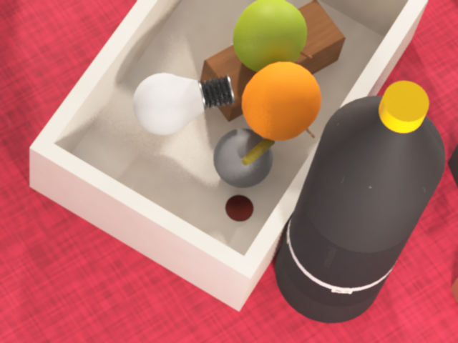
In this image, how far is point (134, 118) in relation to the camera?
1.40 meters

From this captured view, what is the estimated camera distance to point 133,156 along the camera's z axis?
4.537 ft

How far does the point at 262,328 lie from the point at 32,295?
0.18 metres

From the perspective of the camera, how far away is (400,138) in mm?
1095

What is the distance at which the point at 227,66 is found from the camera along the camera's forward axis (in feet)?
4.53

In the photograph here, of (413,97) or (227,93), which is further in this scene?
(227,93)

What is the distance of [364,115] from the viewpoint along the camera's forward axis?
111.4 cm

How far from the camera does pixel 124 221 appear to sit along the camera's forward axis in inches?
51.78

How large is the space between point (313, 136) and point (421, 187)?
21.7cm

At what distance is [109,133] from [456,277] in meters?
0.31

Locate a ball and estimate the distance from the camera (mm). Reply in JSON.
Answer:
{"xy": [233, 157], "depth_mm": 1343}

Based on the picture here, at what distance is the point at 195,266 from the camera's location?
1312 millimetres

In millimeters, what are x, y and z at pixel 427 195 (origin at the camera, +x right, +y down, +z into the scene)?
(136, 16, 1140)

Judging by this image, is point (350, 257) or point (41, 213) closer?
point (350, 257)

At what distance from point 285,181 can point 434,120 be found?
0.14m

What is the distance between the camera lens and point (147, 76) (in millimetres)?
1415

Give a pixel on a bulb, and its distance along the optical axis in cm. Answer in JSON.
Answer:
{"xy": [177, 101], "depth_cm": 133.2}

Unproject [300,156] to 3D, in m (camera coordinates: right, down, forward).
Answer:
(0.060, -0.013, 1.400)
